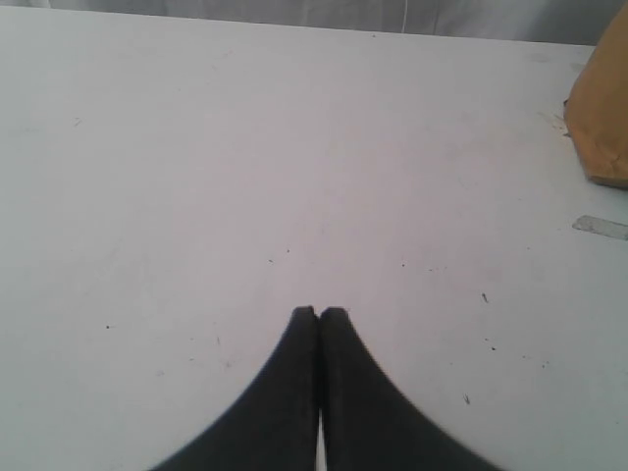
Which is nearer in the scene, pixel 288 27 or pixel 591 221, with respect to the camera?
pixel 591 221

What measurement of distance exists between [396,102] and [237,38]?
0.835 ft

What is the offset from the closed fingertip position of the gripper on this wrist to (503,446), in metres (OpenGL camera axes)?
(0.091, -0.082, -0.118)

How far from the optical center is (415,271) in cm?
32.8

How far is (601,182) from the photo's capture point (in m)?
0.42

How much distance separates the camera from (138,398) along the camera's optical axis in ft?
0.81

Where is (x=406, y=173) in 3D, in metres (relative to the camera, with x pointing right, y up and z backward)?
(0.081, 0.036, -0.420)

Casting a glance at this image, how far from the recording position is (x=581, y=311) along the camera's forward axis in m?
0.31

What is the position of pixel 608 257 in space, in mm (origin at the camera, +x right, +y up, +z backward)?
(212, -31, -351)

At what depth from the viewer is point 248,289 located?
30.7 cm

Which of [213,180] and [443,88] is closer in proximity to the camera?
[213,180]

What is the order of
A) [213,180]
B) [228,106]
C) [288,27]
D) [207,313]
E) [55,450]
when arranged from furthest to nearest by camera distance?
[288,27]
[228,106]
[213,180]
[207,313]
[55,450]

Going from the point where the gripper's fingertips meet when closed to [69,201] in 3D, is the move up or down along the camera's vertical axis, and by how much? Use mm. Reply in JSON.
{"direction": "up", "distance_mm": 41}

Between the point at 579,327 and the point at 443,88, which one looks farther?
the point at 443,88

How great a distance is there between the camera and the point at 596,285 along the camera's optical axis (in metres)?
0.33

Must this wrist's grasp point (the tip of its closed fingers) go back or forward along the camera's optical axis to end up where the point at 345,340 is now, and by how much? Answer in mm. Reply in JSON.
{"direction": "back", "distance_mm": 22}

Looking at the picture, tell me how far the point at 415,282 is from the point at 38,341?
0.23 metres

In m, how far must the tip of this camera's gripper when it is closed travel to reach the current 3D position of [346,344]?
0.03

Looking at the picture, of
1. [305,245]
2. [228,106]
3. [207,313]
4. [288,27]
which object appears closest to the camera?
[207,313]

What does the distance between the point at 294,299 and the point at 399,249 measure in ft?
0.29

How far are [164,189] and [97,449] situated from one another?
0.673 ft

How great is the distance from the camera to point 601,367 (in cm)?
27.7

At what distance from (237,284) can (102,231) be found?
0.365 feet

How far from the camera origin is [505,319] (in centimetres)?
30.1

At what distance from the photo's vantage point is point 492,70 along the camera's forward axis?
0.60 metres

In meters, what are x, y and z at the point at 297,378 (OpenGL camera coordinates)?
(-0.003, -0.028, -0.084)

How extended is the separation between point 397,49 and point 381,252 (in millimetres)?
391
